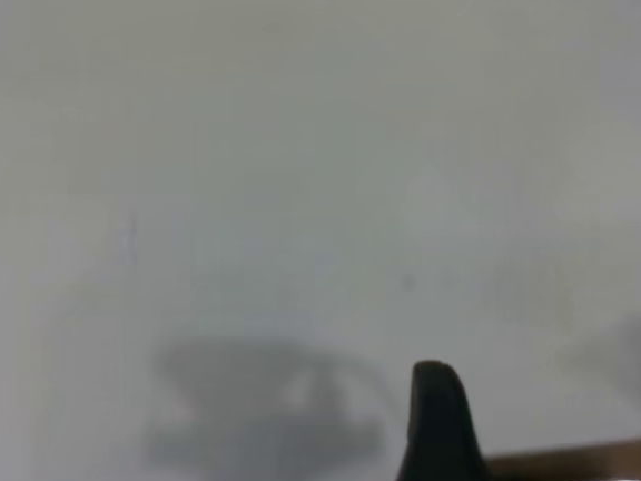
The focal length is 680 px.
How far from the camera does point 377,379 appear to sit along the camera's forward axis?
510mm

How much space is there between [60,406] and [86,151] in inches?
7.48

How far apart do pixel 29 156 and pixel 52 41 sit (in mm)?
92

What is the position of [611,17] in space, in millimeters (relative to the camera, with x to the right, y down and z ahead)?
(238, -182, 566)

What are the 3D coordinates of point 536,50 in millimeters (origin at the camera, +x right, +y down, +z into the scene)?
(174, -153, 557)

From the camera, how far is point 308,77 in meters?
0.542

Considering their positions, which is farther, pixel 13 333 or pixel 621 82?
pixel 621 82

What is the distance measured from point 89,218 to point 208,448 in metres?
0.192

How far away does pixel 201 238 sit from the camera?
0.518 meters

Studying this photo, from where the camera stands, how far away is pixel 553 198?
1.762 feet

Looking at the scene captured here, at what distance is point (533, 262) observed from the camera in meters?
0.529

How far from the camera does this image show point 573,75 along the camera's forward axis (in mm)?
555

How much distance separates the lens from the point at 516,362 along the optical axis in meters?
0.517

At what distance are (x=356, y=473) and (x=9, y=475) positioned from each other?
24.7 cm

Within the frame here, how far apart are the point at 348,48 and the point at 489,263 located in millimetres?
203

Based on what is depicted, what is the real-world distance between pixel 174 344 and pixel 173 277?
0.050m

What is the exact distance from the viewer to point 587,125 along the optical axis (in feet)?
1.799

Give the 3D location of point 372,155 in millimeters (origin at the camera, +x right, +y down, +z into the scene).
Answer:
(41, -67, 535)

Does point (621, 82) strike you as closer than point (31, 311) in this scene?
No

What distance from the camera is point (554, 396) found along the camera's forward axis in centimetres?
51.5
